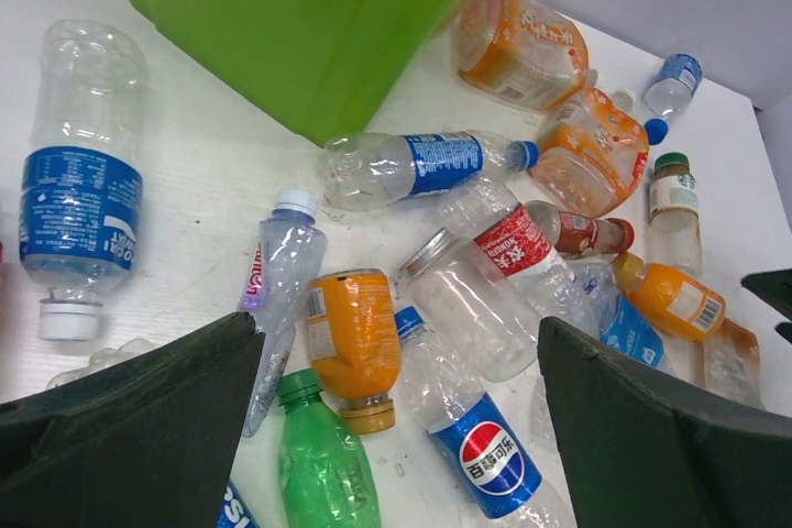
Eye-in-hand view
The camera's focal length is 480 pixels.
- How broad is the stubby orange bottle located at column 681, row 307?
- 6.2 centimeters
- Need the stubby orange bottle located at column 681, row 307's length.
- 12.3 centimeters
